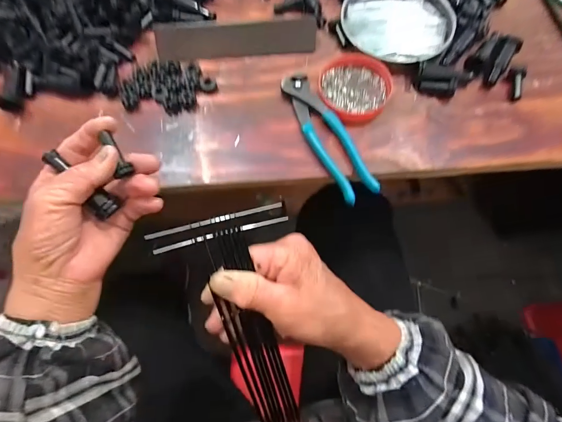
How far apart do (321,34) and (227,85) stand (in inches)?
5.60

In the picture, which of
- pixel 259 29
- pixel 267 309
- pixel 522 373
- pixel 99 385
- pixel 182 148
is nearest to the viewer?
pixel 267 309

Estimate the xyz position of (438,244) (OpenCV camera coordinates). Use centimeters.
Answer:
(64.0, 13.6, 132.1)

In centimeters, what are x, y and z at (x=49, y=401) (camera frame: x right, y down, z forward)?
(-15.5, 12.8, 21.8)

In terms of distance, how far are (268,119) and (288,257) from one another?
0.193m

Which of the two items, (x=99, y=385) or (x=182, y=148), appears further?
(x=182, y=148)

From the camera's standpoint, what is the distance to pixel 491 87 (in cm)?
38.2

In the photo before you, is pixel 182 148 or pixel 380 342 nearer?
pixel 380 342

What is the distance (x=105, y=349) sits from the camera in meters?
0.250

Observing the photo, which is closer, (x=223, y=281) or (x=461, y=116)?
(x=223, y=281)

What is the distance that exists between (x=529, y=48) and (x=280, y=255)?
1.395ft

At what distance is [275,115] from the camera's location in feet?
1.216

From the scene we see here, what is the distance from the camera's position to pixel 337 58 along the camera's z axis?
1.282ft

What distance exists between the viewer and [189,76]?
0.377 metres

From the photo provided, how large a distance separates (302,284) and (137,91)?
0.293 metres

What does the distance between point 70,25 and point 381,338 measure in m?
0.490

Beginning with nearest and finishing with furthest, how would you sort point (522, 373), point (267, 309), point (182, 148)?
point (267, 309) < point (182, 148) < point (522, 373)

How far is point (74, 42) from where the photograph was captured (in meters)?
0.394

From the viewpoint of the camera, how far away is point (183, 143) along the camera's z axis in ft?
1.174

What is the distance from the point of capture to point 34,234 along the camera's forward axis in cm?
22.6

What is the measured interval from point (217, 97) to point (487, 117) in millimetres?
307

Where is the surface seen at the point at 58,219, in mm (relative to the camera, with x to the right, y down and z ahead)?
(-159, 6, 231)

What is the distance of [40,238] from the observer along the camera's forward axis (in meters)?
0.226
